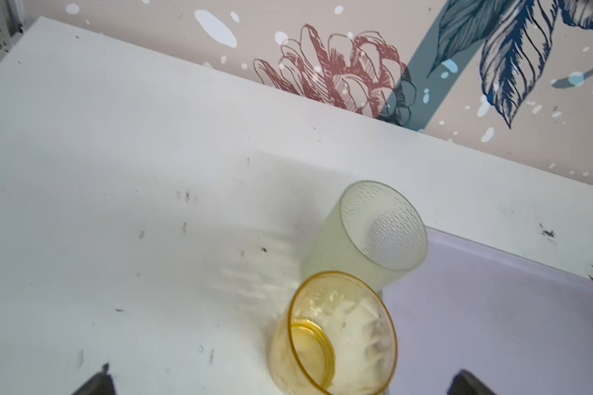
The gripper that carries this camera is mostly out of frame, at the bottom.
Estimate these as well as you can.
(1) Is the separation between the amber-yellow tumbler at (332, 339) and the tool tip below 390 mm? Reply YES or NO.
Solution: YES
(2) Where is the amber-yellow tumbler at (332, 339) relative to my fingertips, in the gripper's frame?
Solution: 51 mm to the right, 163 mm down and 161 mm forward
